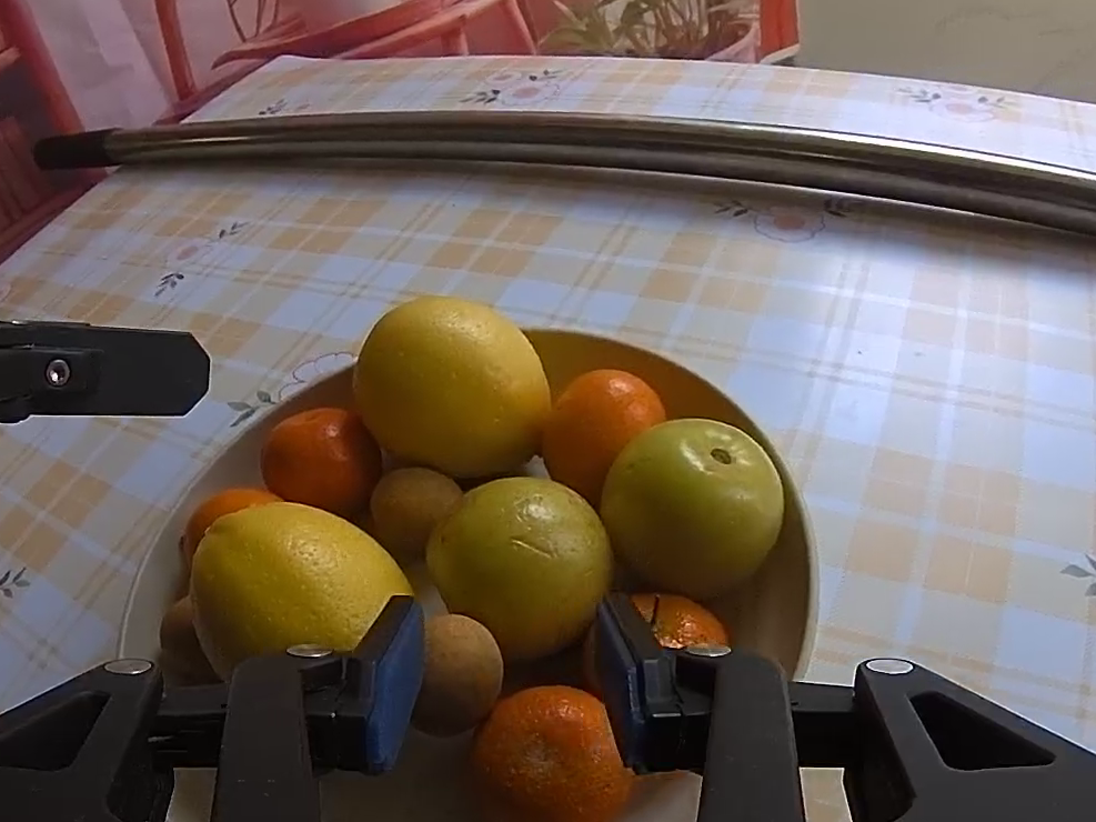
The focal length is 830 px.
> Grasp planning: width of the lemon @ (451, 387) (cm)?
6.1
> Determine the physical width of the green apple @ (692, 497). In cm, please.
4.5
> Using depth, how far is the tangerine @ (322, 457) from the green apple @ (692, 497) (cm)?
11.5
